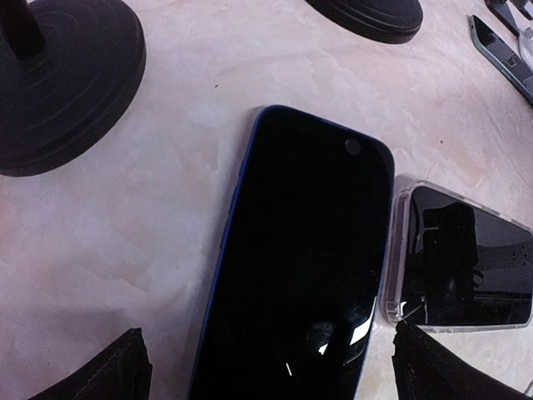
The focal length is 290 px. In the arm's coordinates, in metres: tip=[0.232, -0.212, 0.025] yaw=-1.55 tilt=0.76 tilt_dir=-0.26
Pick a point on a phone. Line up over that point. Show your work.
Phone: pixel (286, 332)
Where the gripper would land: (262, 339)
Gap right in the image ≈ 0.010 m
Gap up in the image ≈ 0.002 m
Image right, in the arm's axes = (cos(yaw), sin(yaw)) = (cos(-1.55), sin(-1.55)) = (0.021, -1.000)
Image up, in the arm's axes = (-sin(yaw), cos(yaw)) = (1.000, 0.021)
Move = gap right × image right + gap up × image up = 0.010 × (0.021, -1.000) + 0.002 × (1.000, 0.021) = (0.002, -0.010) m
New position = tip + move = (0.232, -0.212) + (0.002, -0.010) = (0.234, -0.222) m
Length of the move = √(0.002² + (-0.010)²) = 0.010 m
Lined up before the move (within 0.02 m)? 0.010 < 0.02, so yes
